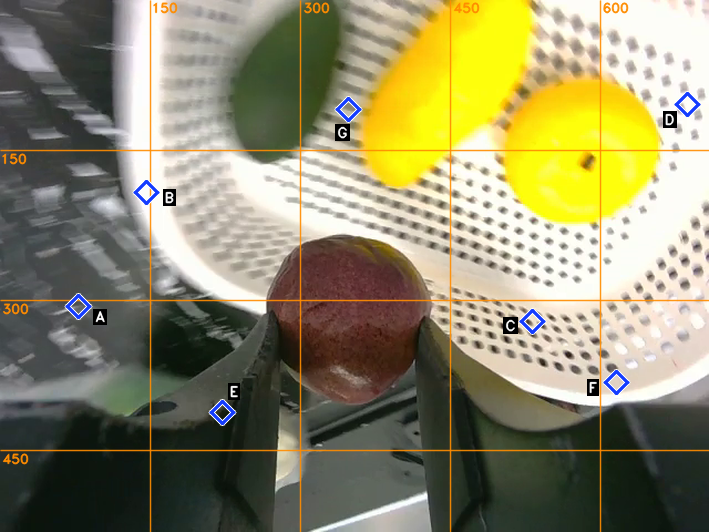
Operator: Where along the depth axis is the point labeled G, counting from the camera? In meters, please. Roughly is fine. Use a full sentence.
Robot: From where the picture was taken, the point labeled G is about 0.28 m away.
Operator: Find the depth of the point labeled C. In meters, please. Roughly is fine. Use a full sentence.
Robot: From the viewpoint of this photo, the point labeled C is 0.32 m away.
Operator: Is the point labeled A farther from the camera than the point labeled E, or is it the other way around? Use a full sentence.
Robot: Of the point labeled A and the point labeled E, the one sitting further away is the point labeled A.
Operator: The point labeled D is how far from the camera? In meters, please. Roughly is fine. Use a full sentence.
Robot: In camera coordinates, the point labeled D has a depth of 0.26 m.
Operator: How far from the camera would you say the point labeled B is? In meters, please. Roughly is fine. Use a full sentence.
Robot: The point labeled B lies at roughly 0.23 m from the camera.
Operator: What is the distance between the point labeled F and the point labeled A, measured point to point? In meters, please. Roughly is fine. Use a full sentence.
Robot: The Euclidean distance from the point labeled F to the point labeled A measures 0.43 m.
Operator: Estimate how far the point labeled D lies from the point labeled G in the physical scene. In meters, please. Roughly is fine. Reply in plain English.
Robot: Straight-line distance, the point labeled G to the point labeled D: 0.21 m.
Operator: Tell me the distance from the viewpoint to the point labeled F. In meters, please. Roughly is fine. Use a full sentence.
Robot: The distance from the camera to the point labeled F is 0.28 m.
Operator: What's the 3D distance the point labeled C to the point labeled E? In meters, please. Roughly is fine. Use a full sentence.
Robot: A straight line from the point labeled C to the point labeled E would be 0.29 m long.
